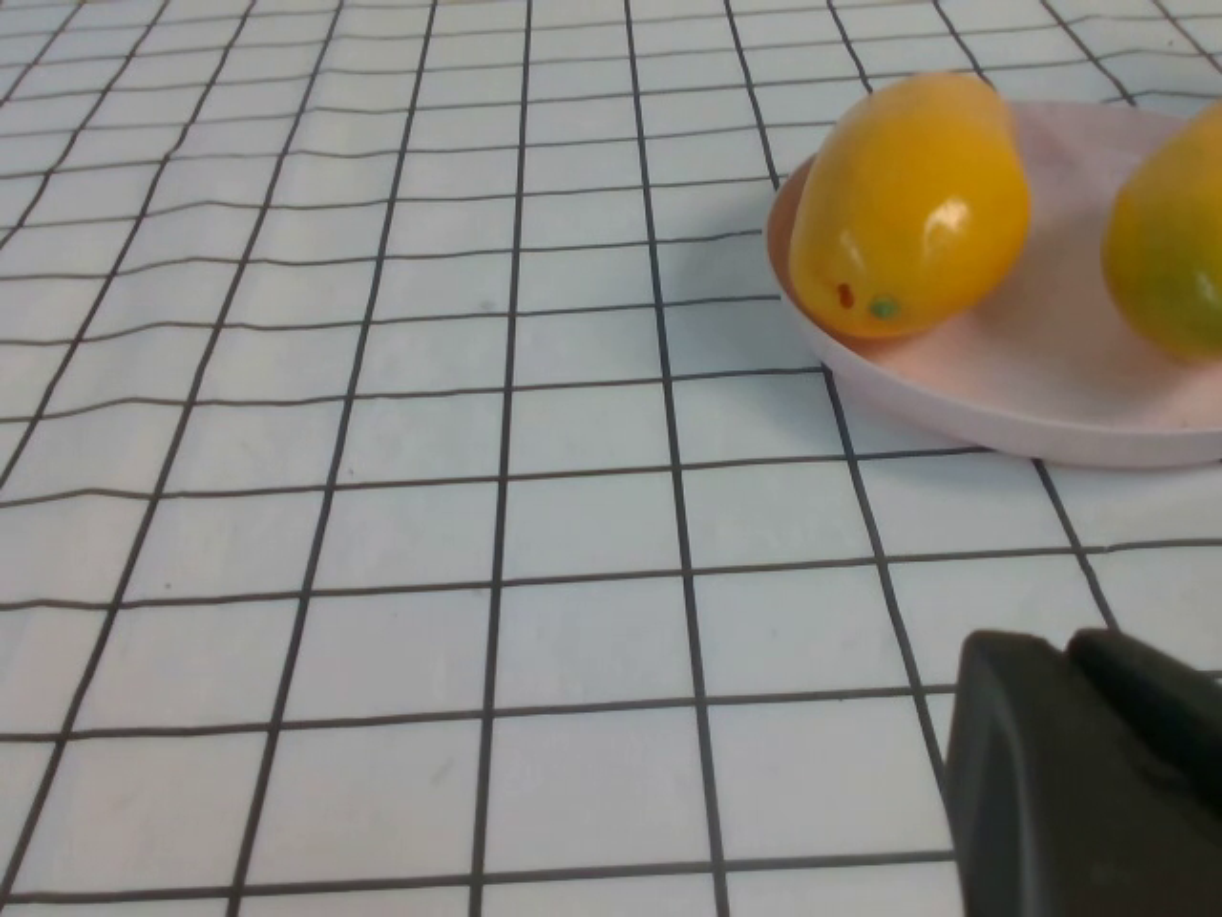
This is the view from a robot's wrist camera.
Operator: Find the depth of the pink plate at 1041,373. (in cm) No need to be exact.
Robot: about 34 cm
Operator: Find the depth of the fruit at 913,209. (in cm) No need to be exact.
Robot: about 31 cm
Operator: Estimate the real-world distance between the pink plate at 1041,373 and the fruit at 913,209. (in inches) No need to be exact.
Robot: about 3 in
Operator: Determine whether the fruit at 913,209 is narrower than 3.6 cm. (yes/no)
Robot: no
